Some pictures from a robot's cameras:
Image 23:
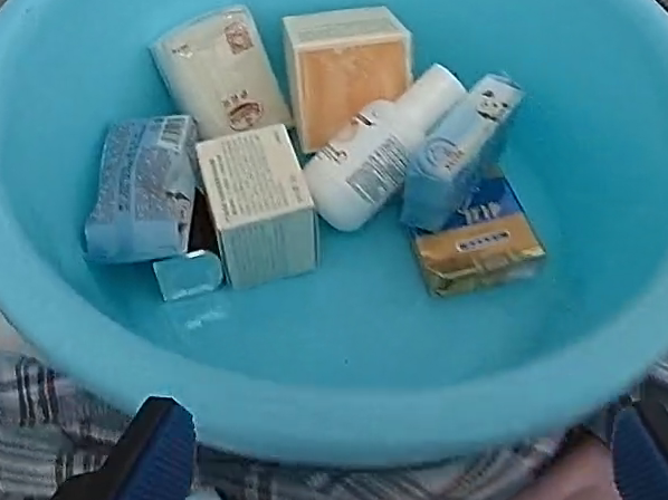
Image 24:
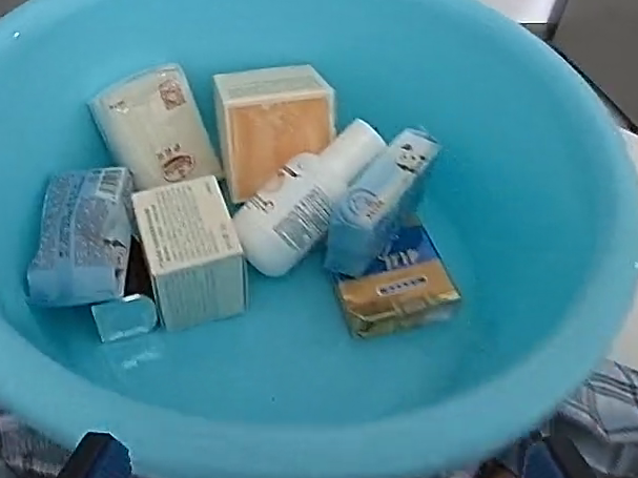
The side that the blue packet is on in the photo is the left.
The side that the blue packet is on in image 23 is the left.
